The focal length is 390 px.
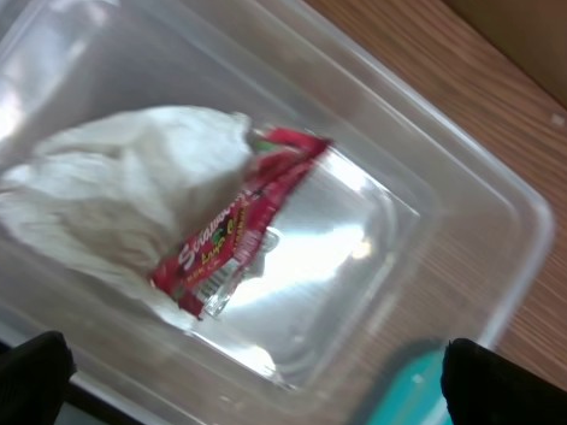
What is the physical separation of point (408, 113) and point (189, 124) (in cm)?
12.8

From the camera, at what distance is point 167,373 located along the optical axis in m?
0.265

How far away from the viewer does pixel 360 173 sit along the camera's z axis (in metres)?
0.283

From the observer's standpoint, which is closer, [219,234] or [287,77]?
[219,234]

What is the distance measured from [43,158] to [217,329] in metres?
0.154

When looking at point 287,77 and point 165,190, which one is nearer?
point 165,190

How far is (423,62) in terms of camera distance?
0.963ft

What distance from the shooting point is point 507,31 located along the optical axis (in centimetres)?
28.5

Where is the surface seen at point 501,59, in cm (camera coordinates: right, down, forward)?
(16.3, -11.5, 30.4)

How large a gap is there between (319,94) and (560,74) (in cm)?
17.2

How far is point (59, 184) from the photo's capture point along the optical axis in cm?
20.7

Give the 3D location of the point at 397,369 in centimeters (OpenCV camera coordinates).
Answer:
(8.5, 11.8, 29.8)

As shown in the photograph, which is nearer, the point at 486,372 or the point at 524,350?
the point at 486,372

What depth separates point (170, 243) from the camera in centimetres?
23.5

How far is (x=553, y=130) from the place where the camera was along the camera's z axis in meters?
0.315

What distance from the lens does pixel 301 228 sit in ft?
0.911

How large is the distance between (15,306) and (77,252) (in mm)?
74

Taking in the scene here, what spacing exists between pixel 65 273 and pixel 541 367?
14.39 inches

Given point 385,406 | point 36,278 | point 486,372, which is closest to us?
point 486,372

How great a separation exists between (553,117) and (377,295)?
0.641ft

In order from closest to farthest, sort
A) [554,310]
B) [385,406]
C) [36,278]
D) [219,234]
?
[219,234] → [36,278] → [385,406] → [554,310]

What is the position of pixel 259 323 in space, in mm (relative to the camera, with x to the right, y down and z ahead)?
(-17, 78, 274)

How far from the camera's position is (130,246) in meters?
0.230
